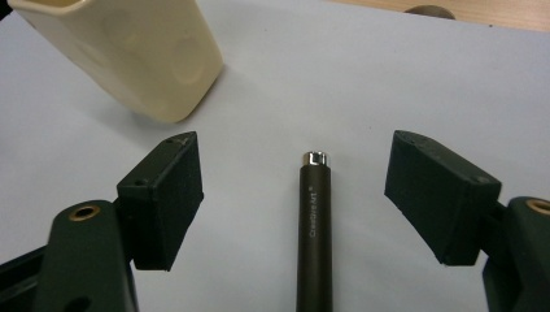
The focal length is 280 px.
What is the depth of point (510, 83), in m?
0.188
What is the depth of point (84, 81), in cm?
30.2
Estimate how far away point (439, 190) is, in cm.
7.9
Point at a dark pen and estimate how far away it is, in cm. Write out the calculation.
Pixel: (314, 298)
Opposite edges: (298, 232), (330, 232)
Span in pixels = 330 - 298 = 32 px
True span ≈ 1.8 cm
Distance = focal length * true span / span in pixels = 280 * 1.8 / 32 = 15.8 cm
